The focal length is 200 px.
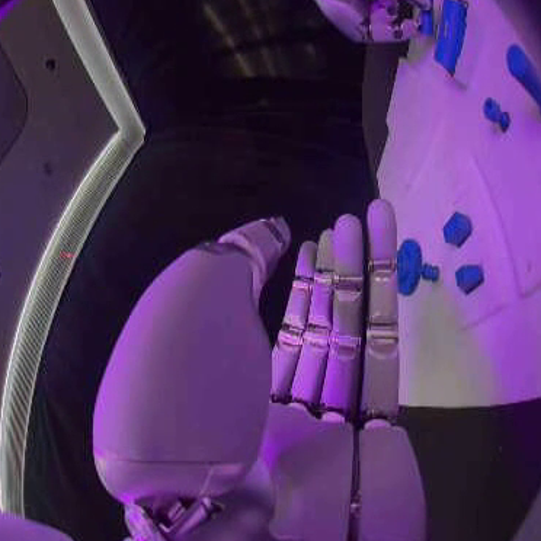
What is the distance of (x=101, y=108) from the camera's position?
92.0 centimetres

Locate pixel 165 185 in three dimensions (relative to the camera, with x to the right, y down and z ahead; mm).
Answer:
(-582, -394, 990)

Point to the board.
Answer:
[479, 229]

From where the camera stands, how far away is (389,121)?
0.299 metres

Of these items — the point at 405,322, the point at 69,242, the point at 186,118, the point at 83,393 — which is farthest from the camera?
the point at 186,118

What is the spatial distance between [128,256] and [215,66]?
37.69 inches

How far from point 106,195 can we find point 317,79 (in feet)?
4.948

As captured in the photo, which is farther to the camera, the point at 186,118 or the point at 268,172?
the point at 186,118

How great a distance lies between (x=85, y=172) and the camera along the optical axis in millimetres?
926

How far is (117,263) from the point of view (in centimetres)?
85.2

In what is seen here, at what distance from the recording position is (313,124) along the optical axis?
3.223 ft

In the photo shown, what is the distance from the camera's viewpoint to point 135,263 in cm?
82.9

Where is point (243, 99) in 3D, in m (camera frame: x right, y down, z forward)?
(-0.148, -0.868, 1.094)

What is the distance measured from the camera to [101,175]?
1033mm

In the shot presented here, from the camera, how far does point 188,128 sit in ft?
3.815

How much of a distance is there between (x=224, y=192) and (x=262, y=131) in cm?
38.9

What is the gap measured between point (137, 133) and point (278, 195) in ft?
4.039

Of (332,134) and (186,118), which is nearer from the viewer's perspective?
(332,134)
